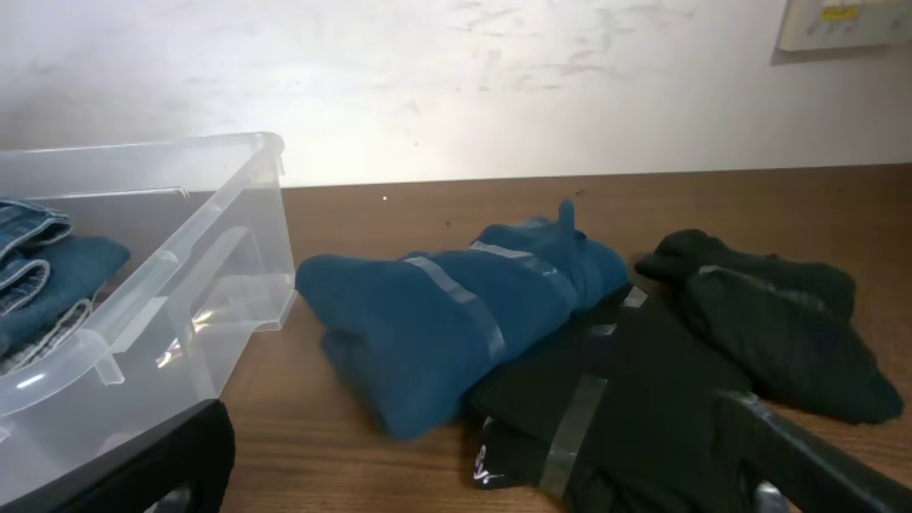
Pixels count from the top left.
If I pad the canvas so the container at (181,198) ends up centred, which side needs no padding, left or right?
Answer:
right
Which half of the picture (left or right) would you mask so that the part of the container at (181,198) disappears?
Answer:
left
